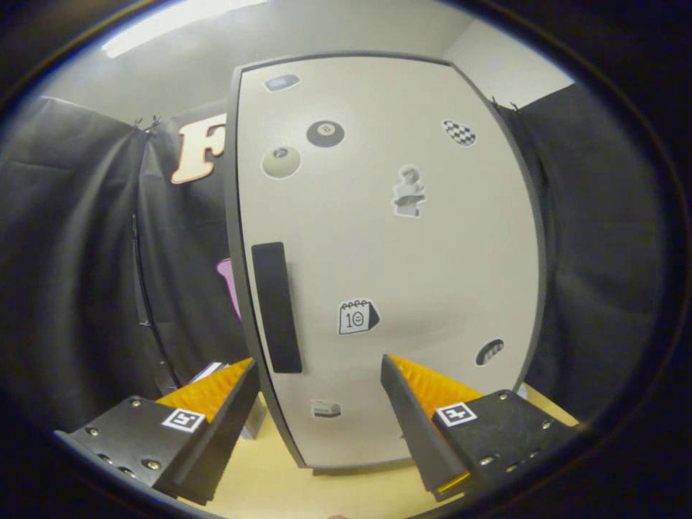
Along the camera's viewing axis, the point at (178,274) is 25 inches out.
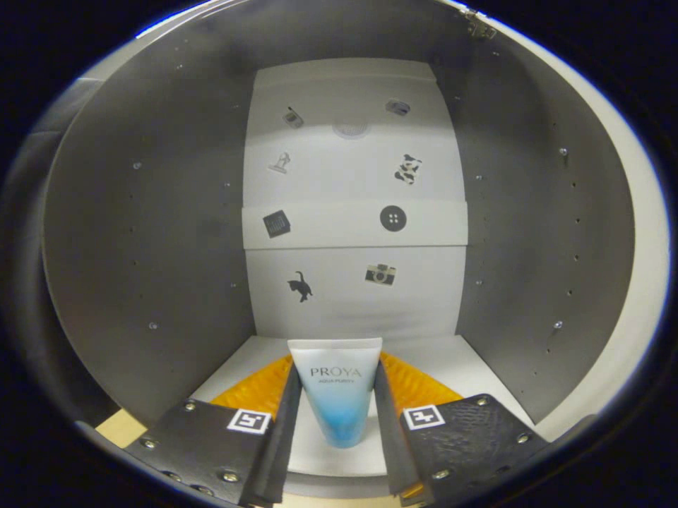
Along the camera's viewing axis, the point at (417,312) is 14 inches out.
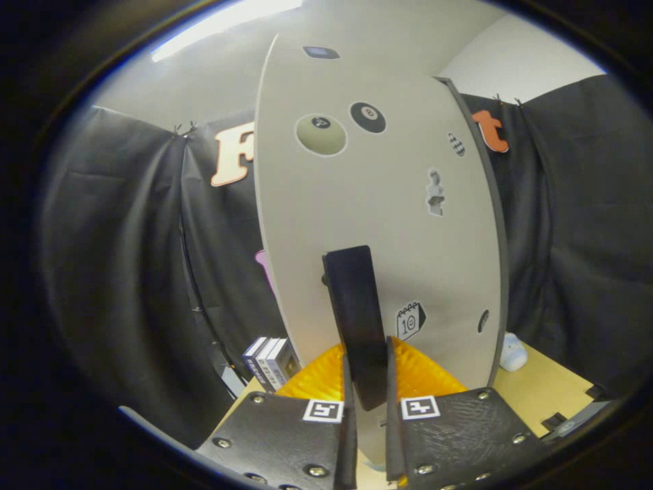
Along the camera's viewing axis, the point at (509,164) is 26 inches out.
